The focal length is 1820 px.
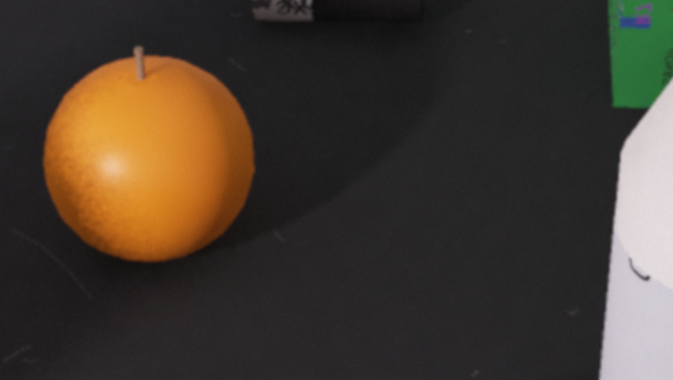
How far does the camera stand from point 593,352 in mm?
522

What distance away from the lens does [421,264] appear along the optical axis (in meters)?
0.56

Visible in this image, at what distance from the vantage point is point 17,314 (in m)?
0.54

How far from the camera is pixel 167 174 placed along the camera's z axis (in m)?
0.52

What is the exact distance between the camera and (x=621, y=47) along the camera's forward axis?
0.60m

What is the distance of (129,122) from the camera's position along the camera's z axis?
1.715 ft
